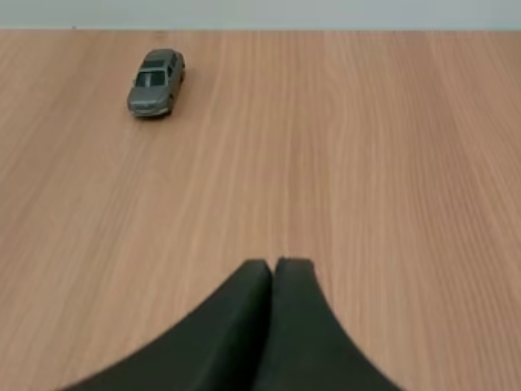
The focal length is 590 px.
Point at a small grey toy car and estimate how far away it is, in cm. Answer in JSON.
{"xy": [153, 92], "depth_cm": 37.2}
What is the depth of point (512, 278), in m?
0.279
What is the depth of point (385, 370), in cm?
23.8
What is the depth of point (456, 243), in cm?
29.6
